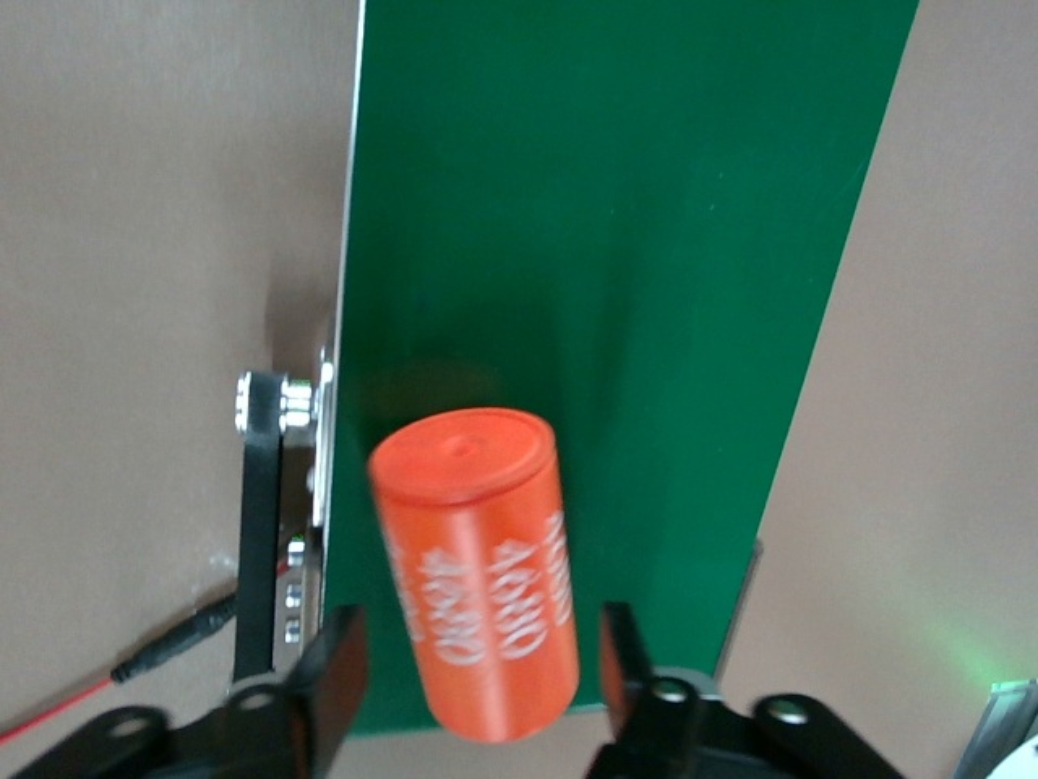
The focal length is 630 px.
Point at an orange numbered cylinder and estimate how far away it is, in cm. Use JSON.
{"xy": [480, 567], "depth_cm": 14.5}
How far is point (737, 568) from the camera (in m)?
0.23
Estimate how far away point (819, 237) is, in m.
0.19
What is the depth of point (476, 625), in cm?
15.1
